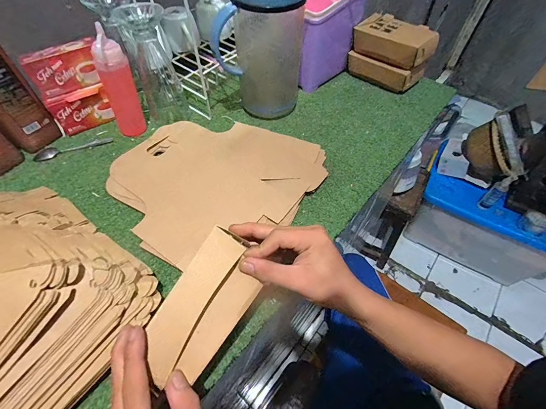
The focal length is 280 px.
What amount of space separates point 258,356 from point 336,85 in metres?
1.103

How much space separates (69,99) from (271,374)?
118.6cm

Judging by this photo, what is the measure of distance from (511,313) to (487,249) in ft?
1.154

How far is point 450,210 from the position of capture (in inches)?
48.08

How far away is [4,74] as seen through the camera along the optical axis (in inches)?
16.96

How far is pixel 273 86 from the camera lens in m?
0.539

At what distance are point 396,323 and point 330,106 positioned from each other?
1.498 ft

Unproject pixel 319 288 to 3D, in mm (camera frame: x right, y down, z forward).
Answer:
(44, 81, 273)

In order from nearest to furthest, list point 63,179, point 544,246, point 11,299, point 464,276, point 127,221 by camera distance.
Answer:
point 11,299 → point 127,221 → point 63,179 → point 544,246 → point 464,276

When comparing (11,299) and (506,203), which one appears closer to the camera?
(11,299)

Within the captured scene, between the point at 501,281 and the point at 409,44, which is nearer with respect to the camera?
the point at 409,44

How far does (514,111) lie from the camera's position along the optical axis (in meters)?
1.174

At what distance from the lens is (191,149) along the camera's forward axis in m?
0.497

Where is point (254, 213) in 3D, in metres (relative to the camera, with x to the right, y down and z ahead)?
(-0.027, 0.013, 0.418)

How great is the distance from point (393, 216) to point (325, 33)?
82.4 centimetres

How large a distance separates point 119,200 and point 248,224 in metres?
0.258

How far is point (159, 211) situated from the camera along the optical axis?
0.422 meters

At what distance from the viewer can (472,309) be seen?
133.2cm

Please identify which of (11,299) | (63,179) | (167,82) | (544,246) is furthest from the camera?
(544,246)

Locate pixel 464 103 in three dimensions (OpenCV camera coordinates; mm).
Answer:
(1519, -805, 2251)

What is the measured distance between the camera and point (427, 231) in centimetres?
141.1

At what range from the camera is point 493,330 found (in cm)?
128.4
